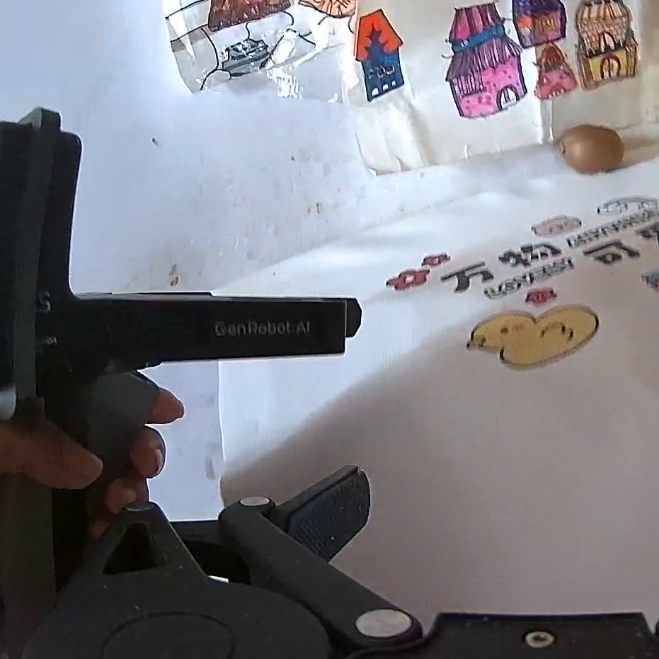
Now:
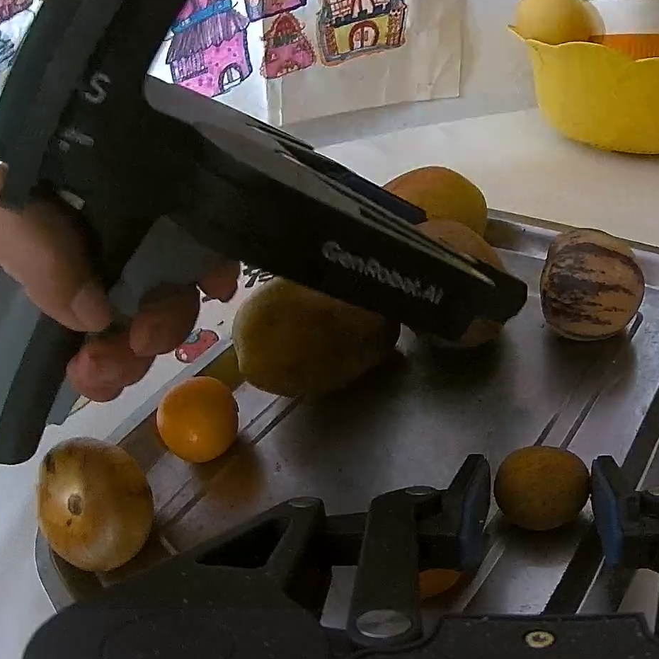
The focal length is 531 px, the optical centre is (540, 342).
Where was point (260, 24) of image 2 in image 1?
[532, 51]
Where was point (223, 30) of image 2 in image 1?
[498, 54]
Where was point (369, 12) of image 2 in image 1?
[612, 47]
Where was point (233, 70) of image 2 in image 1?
[510, 90]
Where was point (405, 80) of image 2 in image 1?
[639, 105]
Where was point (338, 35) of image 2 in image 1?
[592, 65]
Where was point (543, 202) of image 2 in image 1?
out of view
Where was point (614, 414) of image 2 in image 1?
out of view
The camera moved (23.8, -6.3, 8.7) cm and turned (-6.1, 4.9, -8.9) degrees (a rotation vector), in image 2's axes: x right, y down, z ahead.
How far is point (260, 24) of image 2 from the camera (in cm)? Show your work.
Match in image 1: (532, 51)
Lens distortion: too large to triangulate
Estimated depth ≈ 34.0 cm
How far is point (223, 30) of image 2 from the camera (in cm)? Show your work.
Match in image 1: (498, 54)
Lens distortion: too large to triangulate
Estimated depth ≈ 32.9 cm
